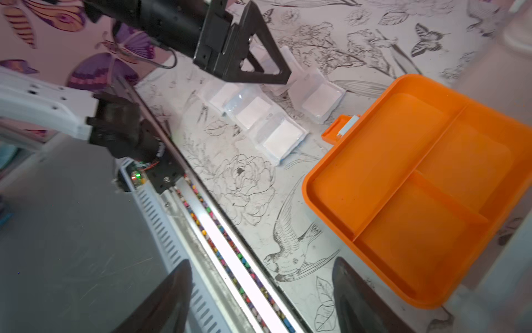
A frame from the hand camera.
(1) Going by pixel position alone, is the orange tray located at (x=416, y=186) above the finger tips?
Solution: Yes
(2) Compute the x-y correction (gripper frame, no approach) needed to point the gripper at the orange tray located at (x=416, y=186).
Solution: Right: 18.1 centimeters, then down: 3.3 centimeters
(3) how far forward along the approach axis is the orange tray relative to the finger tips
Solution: 12.3 centimeters
